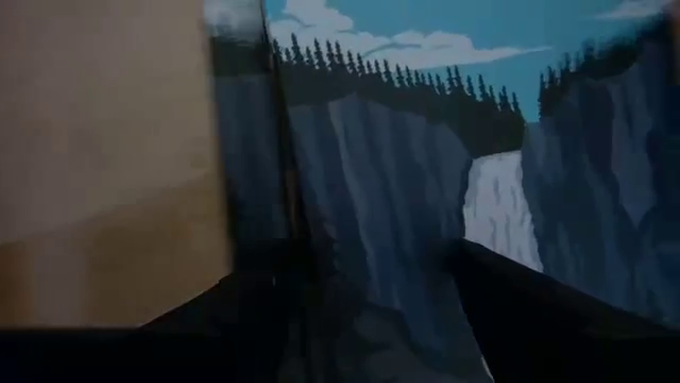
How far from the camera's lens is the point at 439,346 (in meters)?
0.114

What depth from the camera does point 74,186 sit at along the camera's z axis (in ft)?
0.341

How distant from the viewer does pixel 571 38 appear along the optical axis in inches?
4.86

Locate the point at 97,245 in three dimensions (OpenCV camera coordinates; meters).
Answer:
(-0.076, 0.016, 0.106)

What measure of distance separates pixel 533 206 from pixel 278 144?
0.299ft

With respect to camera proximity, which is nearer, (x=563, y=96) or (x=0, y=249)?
(x=0, y=249)

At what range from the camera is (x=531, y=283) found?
74mm

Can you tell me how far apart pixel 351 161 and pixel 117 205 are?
75mm

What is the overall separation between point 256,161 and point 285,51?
0.037m

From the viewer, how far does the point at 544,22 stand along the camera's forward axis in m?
0.122

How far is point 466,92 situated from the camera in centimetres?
11.8

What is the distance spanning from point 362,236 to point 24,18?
11.9 centimetres

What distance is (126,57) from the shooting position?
0.107 m

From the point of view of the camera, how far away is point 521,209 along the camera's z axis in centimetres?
12.0

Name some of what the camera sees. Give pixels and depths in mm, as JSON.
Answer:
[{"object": "waterfall cover", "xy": [426, 182], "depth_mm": 115}]

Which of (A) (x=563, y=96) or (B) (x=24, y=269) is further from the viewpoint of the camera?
(A) (x=563, y=96)

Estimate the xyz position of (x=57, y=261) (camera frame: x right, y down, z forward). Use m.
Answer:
(-0.087, 0.020, 0.103)
